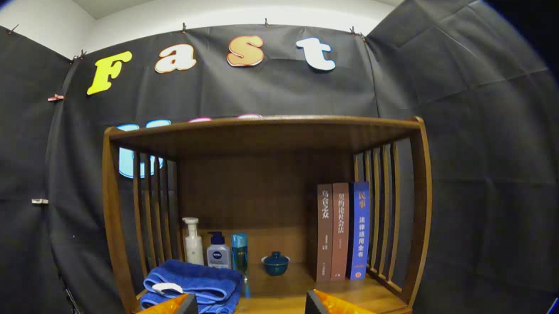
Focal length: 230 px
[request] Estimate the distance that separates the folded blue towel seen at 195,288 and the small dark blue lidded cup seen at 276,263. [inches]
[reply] My estimate is 9.3in.
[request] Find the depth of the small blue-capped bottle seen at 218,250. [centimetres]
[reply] Depth: 51.7cm.
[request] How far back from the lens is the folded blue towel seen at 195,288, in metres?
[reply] The depth is 0.328m.
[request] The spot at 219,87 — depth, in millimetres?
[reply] 1158mm, roughly.
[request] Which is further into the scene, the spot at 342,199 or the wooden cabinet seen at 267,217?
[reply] The wooden cabinet seen at 267,217 is further away.
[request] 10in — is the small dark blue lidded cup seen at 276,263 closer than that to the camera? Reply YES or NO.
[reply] NO
